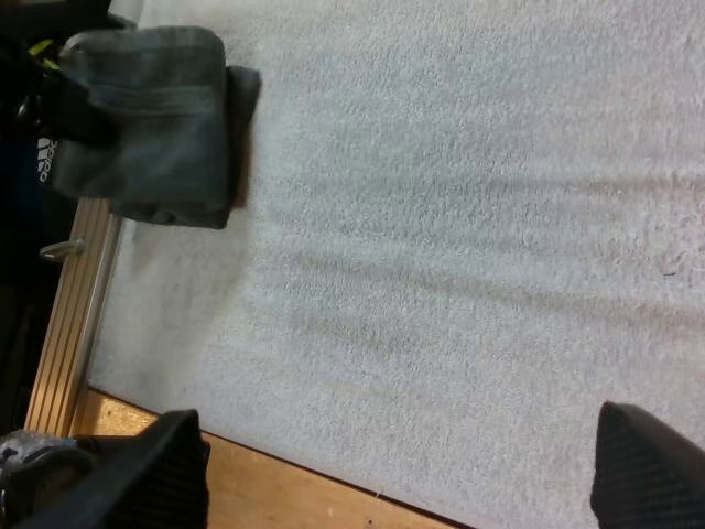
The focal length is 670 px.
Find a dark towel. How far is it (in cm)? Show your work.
Position in the image: (155, 79)
Endpoints: (148, 221), (163, 28)
Size in pixels = √((163 - 148)² + (221 - 28)²) = 194 px
Actual size ≈ 17.1 cm
Distance from the camera = focal length × actual size / size in pixels = 670 × 17.1 / 194 = 59.1 cm
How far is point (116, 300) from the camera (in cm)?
68.4
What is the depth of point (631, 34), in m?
0.388
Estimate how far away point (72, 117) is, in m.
0.538
